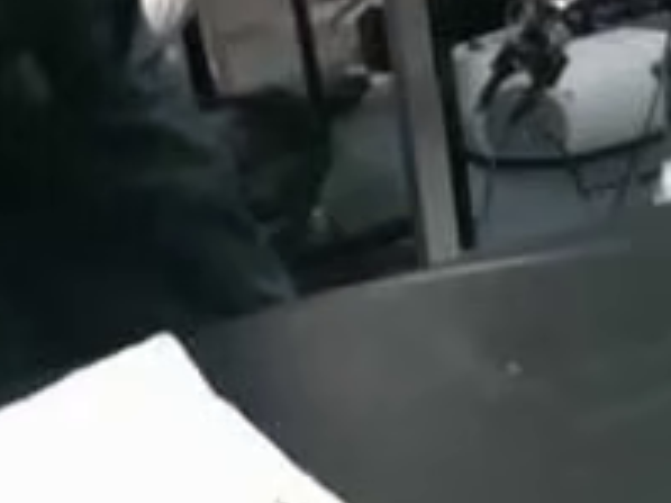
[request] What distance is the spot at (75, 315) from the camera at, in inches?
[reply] about 40.5 inches
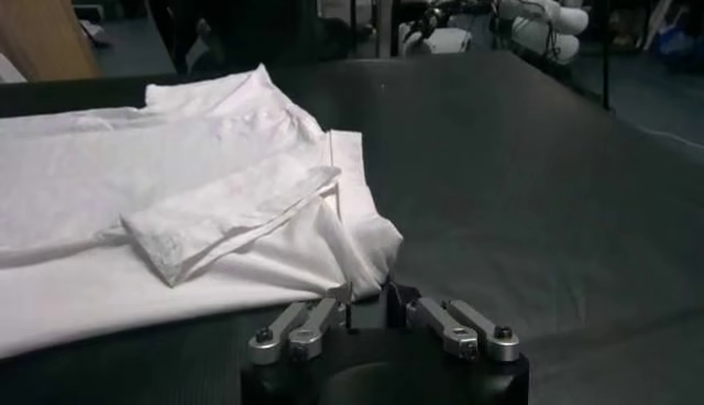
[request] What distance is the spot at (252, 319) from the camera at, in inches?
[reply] about 8.7 inches
